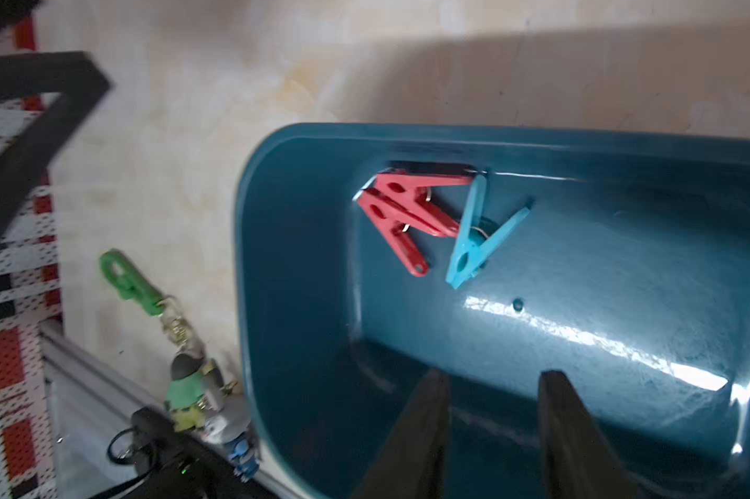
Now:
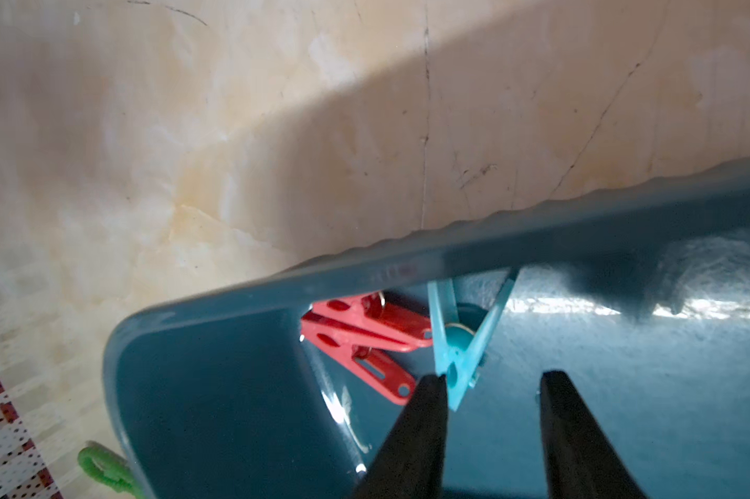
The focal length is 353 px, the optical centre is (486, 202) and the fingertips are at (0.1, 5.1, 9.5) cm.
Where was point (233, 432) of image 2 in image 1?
[289, 251]
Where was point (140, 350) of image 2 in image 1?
[281, 153]
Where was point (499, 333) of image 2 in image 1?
[506, 245]
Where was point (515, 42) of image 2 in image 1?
[585, 51]
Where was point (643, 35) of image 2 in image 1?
[666, 76]
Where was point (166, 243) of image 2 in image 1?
[263, 105]
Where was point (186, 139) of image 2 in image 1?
[317, 32]
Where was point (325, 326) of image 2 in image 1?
[379, 200]
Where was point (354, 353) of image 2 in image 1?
[394, 227]
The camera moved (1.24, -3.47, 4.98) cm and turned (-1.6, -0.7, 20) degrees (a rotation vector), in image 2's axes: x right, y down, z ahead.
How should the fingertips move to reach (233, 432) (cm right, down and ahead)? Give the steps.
Match in image 1: (289, 251)
Lens distortion: small, but non-square pixels can throw off triangulation
Depth by eye: about 14.2 cm
Right of the camera: about -10.2 cm
Down from the camera: about 8.7 cm
Offset = (right, down, depth) - fingertips = (-10.2, 8.7, 14.2) - (0.1, 5.1, 9.5) = (-10.3, 3.6, 4.7) cm
Between the fingers? no
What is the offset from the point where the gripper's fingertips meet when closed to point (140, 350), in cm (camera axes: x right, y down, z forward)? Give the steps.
Match in image 1: (281, 153)
Lens distortion: small
Without the rotation = (281, 153) rotated by (1.6, 0.7, -20) degrees = (280, 216)
Shift in x = 280 - 140 = 140 px
Pixels from centre = 280 - 486 = -206 px
Depth = (focal length * move right - pixels from centre * move ahead) / shift = (353 * 1.24 - (-206) * 4.98) / 140 = (437.72 - (-1025.88)) / 140 = 1463.6 / 140 = 10.5 cm
Right of the camera: about -10.4 cm
Down from the camera: about 4.1 cm
Offset = (right, down, depth) - fingertips = (-10.4, 4.1, 10.5) - (0.1, 5.1, 9.5) = (-10.5, -1.0, 1.0) cm
Between the fingers? no
